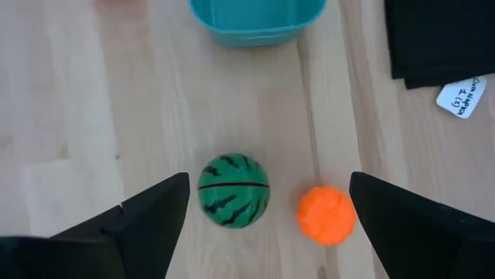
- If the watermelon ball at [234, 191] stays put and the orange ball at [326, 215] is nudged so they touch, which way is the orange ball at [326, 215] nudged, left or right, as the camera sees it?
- left
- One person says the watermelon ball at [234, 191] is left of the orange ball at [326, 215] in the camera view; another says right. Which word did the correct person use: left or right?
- left
